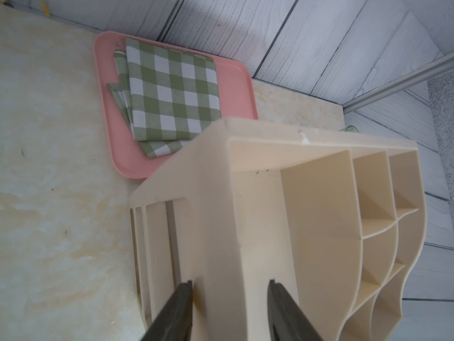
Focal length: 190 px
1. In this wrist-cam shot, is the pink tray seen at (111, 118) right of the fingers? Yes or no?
no
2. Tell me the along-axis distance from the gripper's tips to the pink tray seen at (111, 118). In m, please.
About 0.234 metres.
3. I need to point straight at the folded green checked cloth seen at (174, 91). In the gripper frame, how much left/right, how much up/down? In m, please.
Aligning the claw with the folded green checked cloth seen at (174, 91) in the tool frame takes 0.088 metres left and 0.066 metres up.
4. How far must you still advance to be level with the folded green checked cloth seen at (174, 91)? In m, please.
The folded green checked cloth seen at (174, 91): 0.299 metres.
